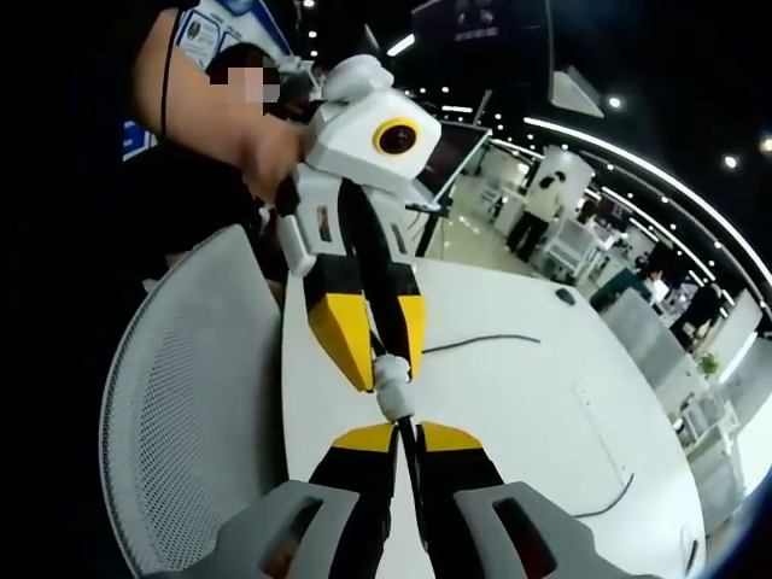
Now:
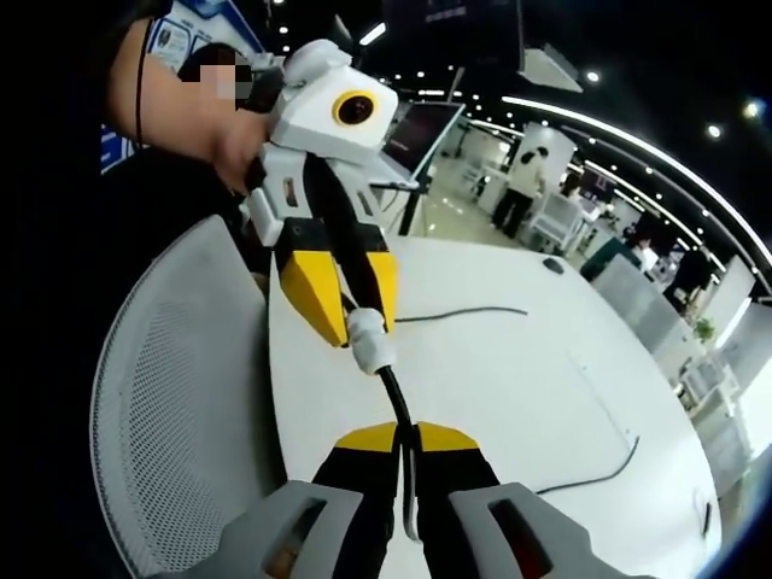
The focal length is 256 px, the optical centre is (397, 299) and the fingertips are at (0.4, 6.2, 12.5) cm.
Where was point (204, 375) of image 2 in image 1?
[216, 382]
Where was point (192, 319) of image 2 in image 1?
[206, 324]
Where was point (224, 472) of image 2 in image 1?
[230, 473]
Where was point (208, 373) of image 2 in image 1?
[220, 380]
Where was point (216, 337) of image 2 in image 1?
[230, 345]
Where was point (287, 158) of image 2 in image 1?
[322, 183]
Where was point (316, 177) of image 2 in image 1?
[351, 207]
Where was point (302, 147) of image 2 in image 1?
[338, 172]
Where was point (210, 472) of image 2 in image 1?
[216, 472]
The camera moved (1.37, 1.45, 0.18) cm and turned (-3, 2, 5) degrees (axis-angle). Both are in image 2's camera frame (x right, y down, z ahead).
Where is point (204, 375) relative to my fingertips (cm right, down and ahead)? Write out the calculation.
Same point in image 1: (216, 382)
Lens distortion: too large to triangulate
Depth by eye: about 19.9 cm
Right of the camera: about -19.9 cm
Down from the camera: about 7.8 cm
Offset = (right, down, depth) - fingertips = (-19.9, 7.8, 19.9) - (0.4, 6.2, 12.5) = (-20.3, 1.6, 7.4) cm
Between the fingers? no
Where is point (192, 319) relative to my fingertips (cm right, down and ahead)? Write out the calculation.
Same point in image 1: (206, 324)
Lens distortion: too large to triangulate
Depth by eye: about 20.5 cm
Right of the camera: about -21.7 cm
Down from the camera: about 2.0 cm
Offset = (right, down, depth) - fingertips = (-21.7, 2.0, 20.5) - (0.4, 6.2, 12.5) = (-22.1, -4.2, 8.0) cm
Between the fingers? no
